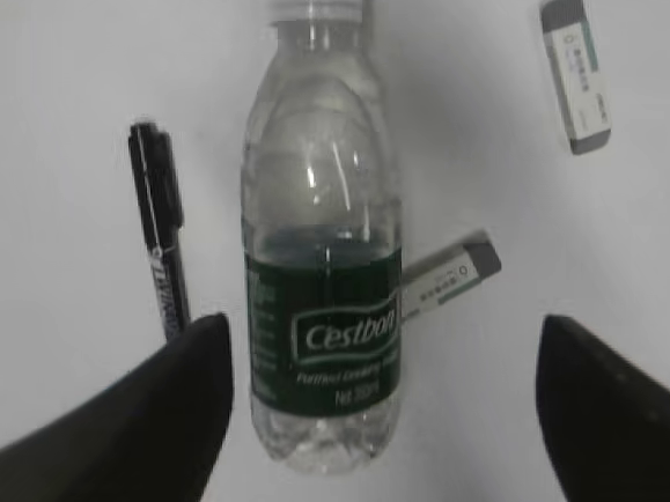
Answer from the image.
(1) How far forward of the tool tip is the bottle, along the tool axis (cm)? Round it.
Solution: 7 cm
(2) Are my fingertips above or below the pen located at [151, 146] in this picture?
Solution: Below
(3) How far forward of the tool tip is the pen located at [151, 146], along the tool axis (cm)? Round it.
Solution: 11 cm
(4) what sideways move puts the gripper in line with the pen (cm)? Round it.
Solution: Left: 9 cm
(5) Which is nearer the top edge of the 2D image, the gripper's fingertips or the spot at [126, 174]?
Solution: The spot at [126, 174]
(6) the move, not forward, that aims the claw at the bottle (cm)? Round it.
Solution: Left: 2 cm / up: 1 cm
